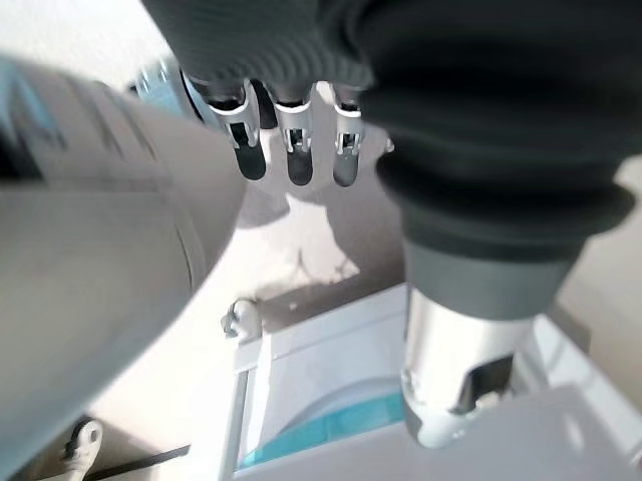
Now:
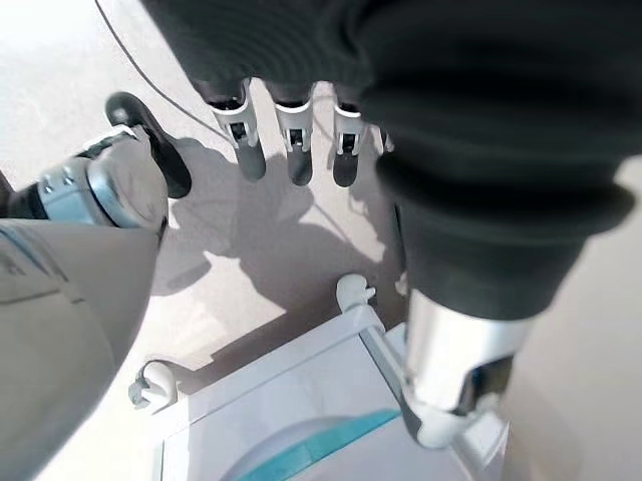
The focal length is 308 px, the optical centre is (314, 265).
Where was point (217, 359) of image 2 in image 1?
[298, 305]
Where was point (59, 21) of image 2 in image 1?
out of view
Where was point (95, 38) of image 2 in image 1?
out of view
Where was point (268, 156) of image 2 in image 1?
hidden
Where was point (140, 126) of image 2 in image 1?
hidden
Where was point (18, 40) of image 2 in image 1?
out of view
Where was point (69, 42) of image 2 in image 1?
out of view
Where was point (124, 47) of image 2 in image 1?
out of view
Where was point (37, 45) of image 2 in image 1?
out of view
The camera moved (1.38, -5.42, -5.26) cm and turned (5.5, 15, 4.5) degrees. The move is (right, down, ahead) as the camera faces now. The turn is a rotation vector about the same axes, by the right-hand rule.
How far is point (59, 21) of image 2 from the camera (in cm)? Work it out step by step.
Match in image 1: out of view, so can't triangulate
Estimated depth ≈ 51.8 cm
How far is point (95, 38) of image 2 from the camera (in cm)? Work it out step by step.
Match in image 1: out of view, so can't triangulate
Estimated depth ≈ 53.8 cm
